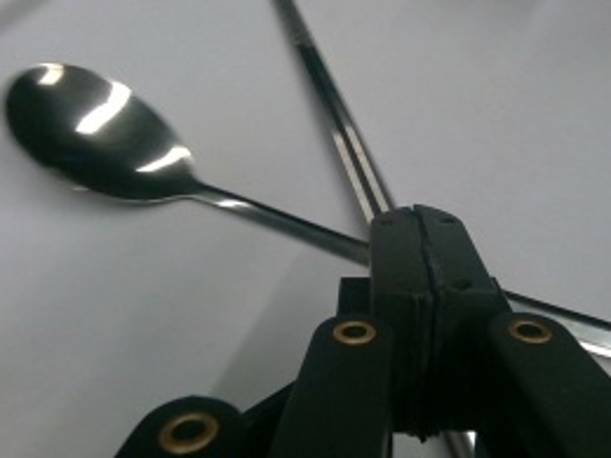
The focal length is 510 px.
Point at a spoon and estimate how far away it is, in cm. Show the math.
Position in the image: (85, 128)
Opposite edges: (11, 89), (358, 262)
Size in pixels = √((358 − 11)² + (262 − 89)²) = 388 px
Real size ≈ 10.2 cm
Depth = focal length × real size ÷ size in pixels = 510 × 10.2 ÷ 388 = 13.4 cm
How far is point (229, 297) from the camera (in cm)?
13.4
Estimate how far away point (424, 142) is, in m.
0.174
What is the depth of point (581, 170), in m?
0.179
